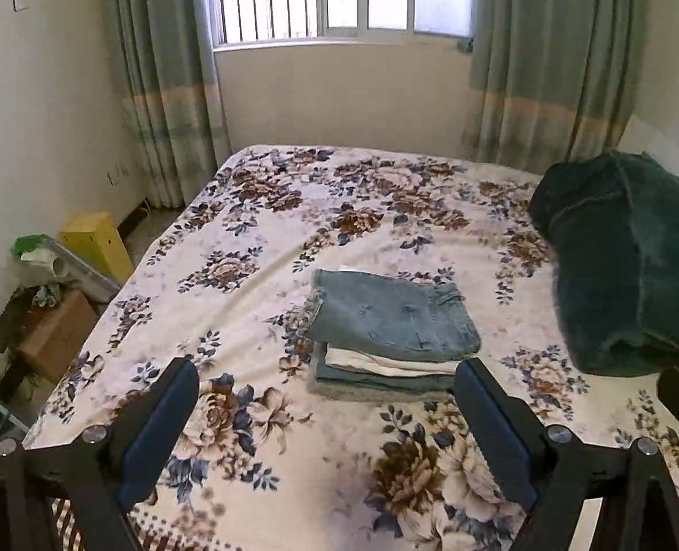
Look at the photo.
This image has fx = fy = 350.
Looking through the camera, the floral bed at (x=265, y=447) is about 63.5 cm away.
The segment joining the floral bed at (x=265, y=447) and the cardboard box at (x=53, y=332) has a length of 120.9 cm.
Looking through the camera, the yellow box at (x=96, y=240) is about 142.2 cm away.
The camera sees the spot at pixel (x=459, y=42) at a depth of 141.3 cm.
